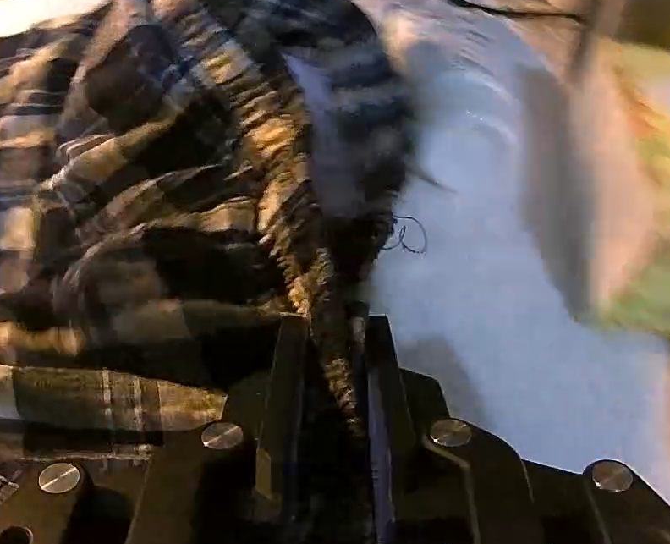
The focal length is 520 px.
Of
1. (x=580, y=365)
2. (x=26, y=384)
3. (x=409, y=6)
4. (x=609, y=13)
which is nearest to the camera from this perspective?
(x=26, y=384)

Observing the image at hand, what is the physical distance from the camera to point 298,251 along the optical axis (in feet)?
0.381

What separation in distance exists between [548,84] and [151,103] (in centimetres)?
15.9

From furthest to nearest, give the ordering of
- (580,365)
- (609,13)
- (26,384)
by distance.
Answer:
(609,13) > (580,365) > (26,384)

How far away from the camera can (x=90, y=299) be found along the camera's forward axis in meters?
0.121

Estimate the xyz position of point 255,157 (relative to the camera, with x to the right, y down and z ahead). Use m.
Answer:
(-0.020, -0.028, 0.128)

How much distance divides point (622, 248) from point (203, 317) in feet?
0.355

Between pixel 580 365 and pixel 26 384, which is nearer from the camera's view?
pixel 26 384

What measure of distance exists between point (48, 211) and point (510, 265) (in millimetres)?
140

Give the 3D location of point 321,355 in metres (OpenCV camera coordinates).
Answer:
(-0.003, 0.017, 0.108)

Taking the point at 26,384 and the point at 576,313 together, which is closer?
the point at 26,384

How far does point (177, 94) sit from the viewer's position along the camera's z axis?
13.3cm

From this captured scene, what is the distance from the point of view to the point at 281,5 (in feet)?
0.477

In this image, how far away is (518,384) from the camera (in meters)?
0.133

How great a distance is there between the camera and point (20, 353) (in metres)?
0.119

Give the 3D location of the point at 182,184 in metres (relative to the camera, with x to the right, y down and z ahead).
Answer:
(-0.039, -0.022, 0.129)

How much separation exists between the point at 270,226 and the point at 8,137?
0.122 metres

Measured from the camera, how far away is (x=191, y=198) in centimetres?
12.8

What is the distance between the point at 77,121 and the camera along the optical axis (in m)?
0.142

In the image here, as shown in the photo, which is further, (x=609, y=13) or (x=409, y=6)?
(x=409, y=6)

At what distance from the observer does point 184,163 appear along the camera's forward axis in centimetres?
13.1

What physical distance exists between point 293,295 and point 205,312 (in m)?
0.022

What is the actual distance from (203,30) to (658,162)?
0.126 m
